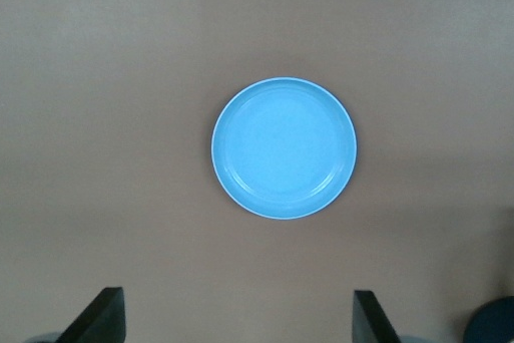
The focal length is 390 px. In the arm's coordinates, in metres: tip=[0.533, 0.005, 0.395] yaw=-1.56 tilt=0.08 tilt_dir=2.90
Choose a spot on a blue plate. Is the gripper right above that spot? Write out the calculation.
Blue plate: at (283, 149)
Going straight down, the gripper lands at: (263, 146)
Gap right in the image ≈ 0.028 m
Gap up in the image ≈ -0.005 m
Image right, in the arm's axes = (cos(yaw), sin(yaw)) = (cos(-1.56), sin(-1.56)) = (0.011, -1.000)
Image up, in the arm's axes = (-sin(yaw), cos(yaw)) = (1.000, 0.011)
Move = gap right · image right + gap up · image up = 0.028 · (0.011, -1.000) + (-0.005) · (1.000, 0.011) = (-0.005, -0.028) m
Goal = tip + move = (0.533, 0.005) + (-0.005, -0.028) = (0.528, -0.023) m
Length of the move = √((-0.005)² + (-0.028)²) = 0.028 m
Lined up (within 0.02 m)? 0.028 ≥ 0.02, so no
